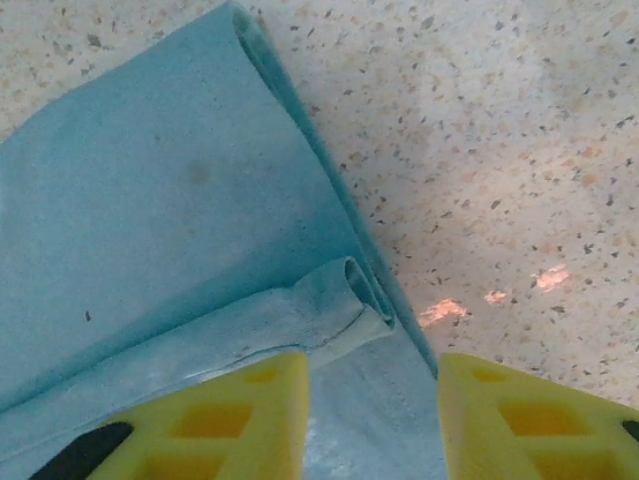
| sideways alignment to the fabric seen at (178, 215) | 62 mm left |
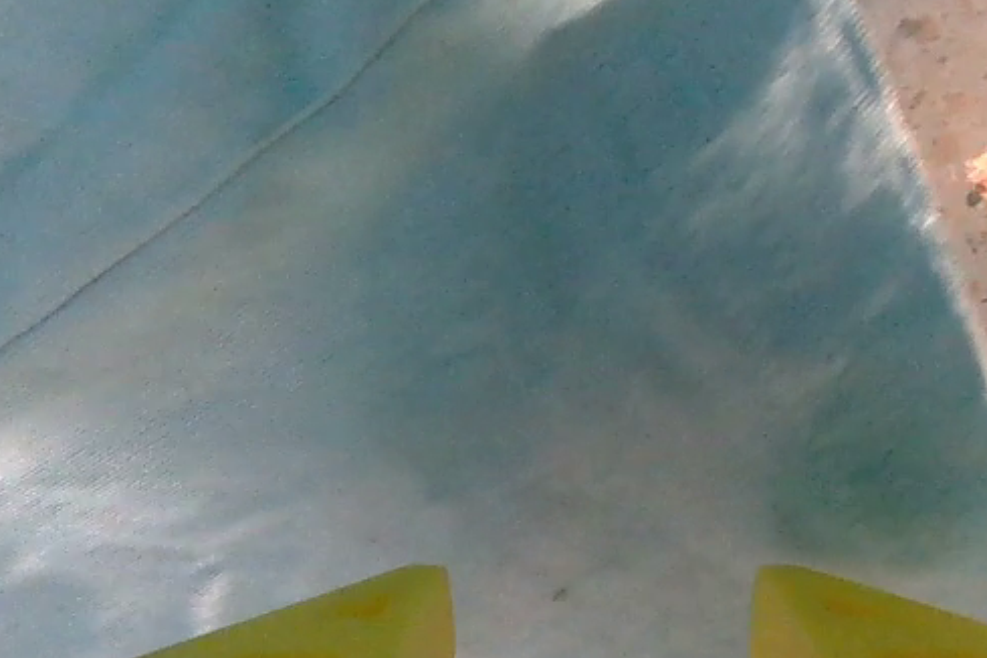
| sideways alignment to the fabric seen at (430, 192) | 19 mm left |
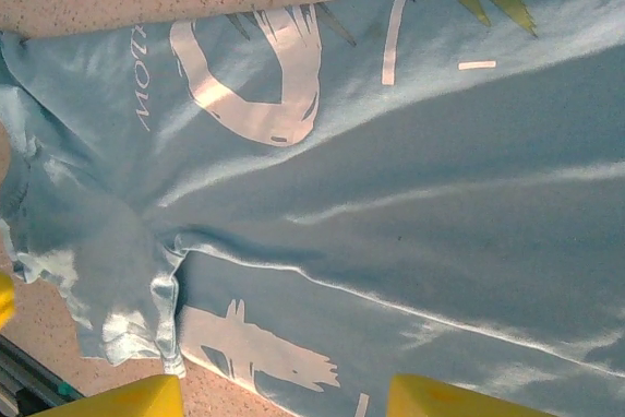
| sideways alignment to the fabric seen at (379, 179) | 43 mm right |
